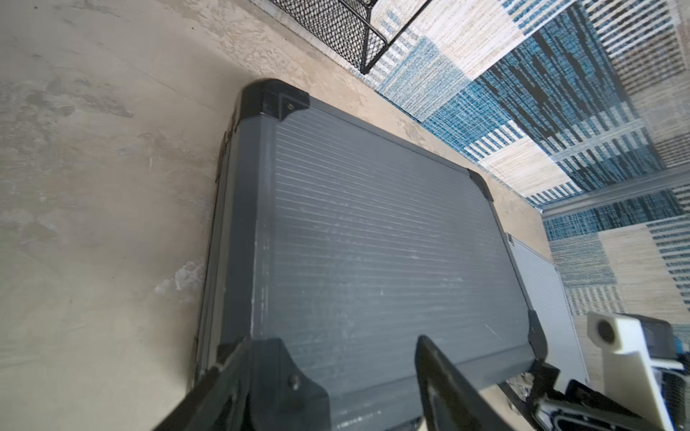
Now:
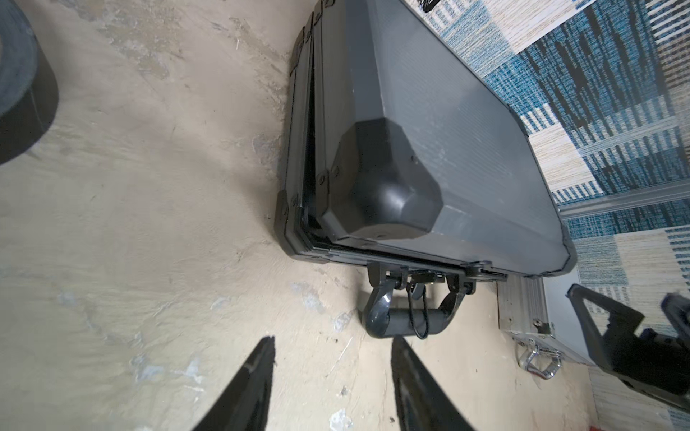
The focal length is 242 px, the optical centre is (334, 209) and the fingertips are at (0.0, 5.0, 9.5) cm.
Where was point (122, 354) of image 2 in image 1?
out of view
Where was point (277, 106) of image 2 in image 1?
[205, 221]
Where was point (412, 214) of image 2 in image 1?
out of view
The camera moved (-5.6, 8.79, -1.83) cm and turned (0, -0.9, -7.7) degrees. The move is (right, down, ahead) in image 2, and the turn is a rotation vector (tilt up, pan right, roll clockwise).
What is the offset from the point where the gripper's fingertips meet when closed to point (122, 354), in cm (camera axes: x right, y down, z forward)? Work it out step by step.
In image 1: out of view, so can't triangulate
Estimated depth ≈ 13.5 cm
Right of the camera ≈ -11.9 cm
Down from the camera ≈ 7.6 cm
From the fingertips = (right, down, depth) - fingertips = (-11.9, 7.6, 13.5) - (0.0, 5.0, 9.5) = (-11.9, 2.6, 4.0) cm
Between the fingers? no
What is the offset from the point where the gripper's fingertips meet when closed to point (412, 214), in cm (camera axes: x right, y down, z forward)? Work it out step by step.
In image 1: out of view, so can't triangulate
Estimated depth ≈ 11.4 cm
Right of the camera = (x - centre x) * depth / focal length = (412 - 334) * 11.4 / 242 = 3.7 cm
Down from the camera = (y - centre y) * depth / focal length = (214 - 209) * 11.4 / 242 = 0.2 cm
From the fingertips = (right, down, depth) - fingertips = (3.7, 0.2, 11.4) - (0.0, 5.0, 9.5) = (3.7, -4.8, 1.9) cm
Between the fingers? no
